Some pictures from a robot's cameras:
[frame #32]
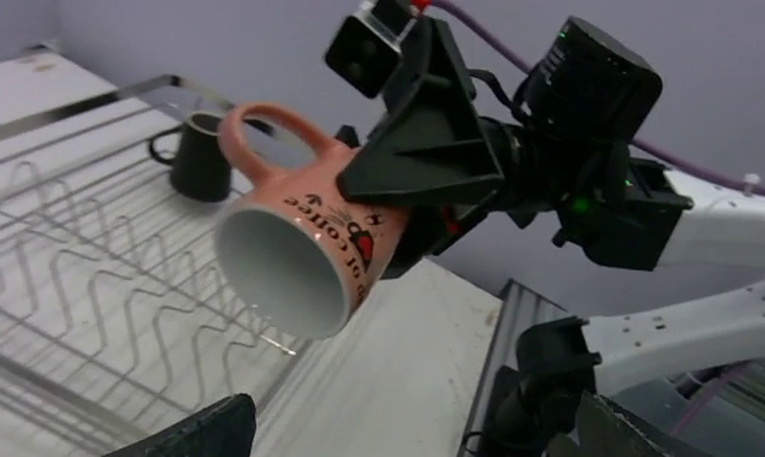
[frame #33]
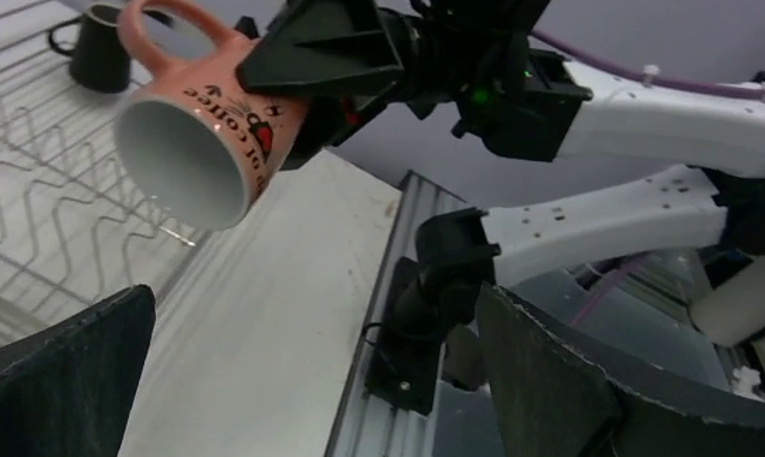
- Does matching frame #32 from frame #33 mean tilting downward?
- no
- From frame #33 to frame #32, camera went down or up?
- up
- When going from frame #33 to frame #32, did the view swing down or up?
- up
